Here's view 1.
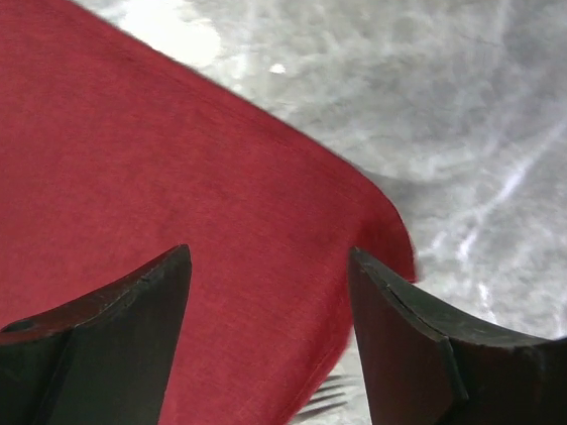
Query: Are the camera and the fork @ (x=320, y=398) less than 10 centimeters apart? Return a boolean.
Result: False
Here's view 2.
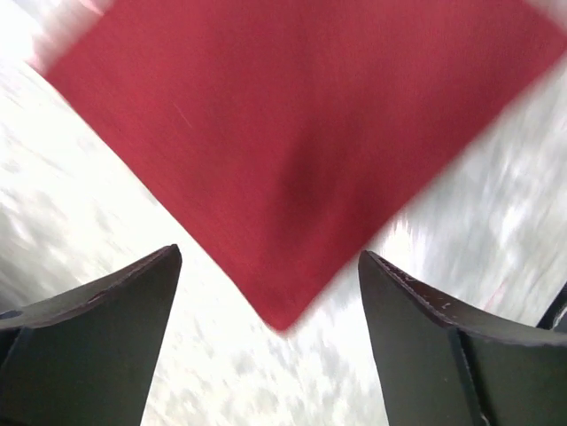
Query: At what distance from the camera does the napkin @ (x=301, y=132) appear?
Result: 23.1 centimeters.
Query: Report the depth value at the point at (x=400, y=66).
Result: 21.4 centimeters.
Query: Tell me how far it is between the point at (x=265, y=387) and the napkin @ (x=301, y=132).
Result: 19.2 centimeters.
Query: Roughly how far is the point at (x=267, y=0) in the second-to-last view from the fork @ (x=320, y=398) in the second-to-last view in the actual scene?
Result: 24.9 centimeters.
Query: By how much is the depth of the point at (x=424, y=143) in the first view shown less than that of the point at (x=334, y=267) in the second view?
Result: 4.5 centimeters.
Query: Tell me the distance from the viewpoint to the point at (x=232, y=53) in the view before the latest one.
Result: 18.5 centimeters.
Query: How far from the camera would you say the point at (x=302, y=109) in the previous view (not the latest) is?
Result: 19.4 centimeters.
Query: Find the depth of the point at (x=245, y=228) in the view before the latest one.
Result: 22.5 centimeters.
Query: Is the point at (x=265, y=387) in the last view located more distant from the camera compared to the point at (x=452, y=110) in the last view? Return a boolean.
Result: True
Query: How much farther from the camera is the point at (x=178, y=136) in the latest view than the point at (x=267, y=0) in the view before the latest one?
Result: 7.1 centimeters.
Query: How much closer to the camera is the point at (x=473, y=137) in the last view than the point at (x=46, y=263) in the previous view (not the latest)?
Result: 3.2 centimeters.
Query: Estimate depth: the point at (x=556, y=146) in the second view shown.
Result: 21.0 centimeters.
